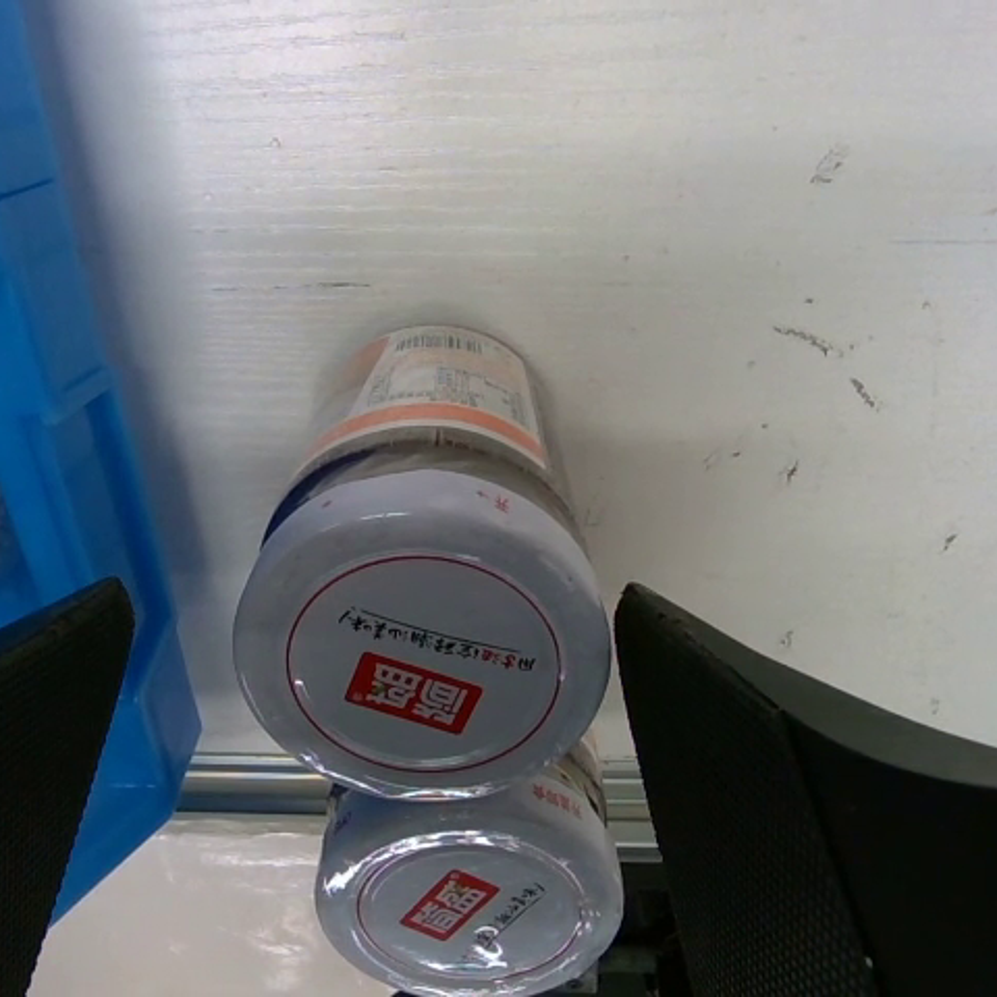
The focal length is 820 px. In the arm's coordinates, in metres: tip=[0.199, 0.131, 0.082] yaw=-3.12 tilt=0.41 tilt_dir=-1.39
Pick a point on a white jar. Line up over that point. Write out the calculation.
White jar: at (422, 624)
Spot straight below the gripper: (371, 601)
Error right in the image ~ 0.010 m
Error up in the image ~ 0.010 m, ignoring height (the point only appears below the landing spot because of the viewpoint)
Image right, in the arm's axes = (cos(yaw), sin(yaw)) = (cos(-3.12), sin(-3.12)) = (-1.000, -0.022)
Image up, in the arm's axes = (-sin(yaw), cos(yaw)) = (0.022, -1.000)
Move = error right * image right + error up * image up = 0.010 * (-1.000, -0.022) + 0.010 * (0.022, -1.000) = (-0.010, -0.010) m
Target = tip + move = (0.199, 0.131) + (-0.010, -0.010) = (0.189, 0.121) m
Distance to move = sqrt((-0.010)**2 + (-0.010)**2) = 0.014 m
Already lined up (within 0.02 m)? 0.014 < 0.02, so yes
